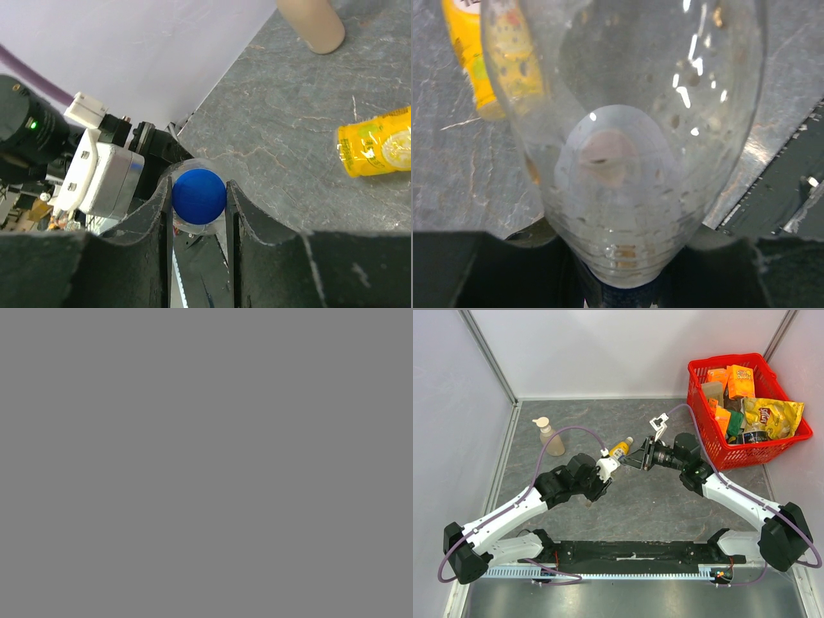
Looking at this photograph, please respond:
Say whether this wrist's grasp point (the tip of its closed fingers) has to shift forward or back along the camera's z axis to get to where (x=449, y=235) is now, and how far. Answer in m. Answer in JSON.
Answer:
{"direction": "back", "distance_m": 0.116}

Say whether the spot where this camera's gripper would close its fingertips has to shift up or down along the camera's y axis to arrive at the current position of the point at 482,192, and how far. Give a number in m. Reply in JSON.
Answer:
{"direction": "down", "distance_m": 0.026}

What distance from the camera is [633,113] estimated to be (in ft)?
0.883

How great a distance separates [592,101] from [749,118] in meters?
0.177

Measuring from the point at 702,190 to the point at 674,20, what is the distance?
0.185 meters

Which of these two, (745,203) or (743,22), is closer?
(743,22)

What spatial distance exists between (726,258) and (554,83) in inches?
10.52

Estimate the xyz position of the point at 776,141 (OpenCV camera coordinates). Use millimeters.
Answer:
(178, -15, 288)

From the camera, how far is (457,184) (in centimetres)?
30.1

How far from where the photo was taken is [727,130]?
0.909 feet

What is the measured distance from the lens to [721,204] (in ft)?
0.978

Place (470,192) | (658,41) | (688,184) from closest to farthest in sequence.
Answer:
(658,41) → (688,184) → (470,192)

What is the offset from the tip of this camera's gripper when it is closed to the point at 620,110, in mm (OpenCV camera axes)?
(0, -67, 120)

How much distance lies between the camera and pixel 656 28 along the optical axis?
0.258 meters

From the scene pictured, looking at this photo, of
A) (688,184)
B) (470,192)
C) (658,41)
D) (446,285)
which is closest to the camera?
(446,285)

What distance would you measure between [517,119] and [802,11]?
338 millimetres

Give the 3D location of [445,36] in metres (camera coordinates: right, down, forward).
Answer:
(-0.200, -0.134, 0.282)

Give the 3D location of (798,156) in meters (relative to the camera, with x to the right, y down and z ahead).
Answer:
(0.204, 0.003, 0.288)

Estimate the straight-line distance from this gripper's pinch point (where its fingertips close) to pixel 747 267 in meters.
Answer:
0.120

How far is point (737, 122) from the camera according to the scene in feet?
0.912

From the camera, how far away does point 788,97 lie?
28.2cm

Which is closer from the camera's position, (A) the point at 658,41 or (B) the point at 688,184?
(A) the point at 658,41

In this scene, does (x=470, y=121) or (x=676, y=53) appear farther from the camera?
(x=470, y=121)

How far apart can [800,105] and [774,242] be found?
31.6 centimetres

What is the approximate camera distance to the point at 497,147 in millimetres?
295

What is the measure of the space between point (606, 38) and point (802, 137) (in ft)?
0.809

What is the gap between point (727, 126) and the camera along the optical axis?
0.276 metres
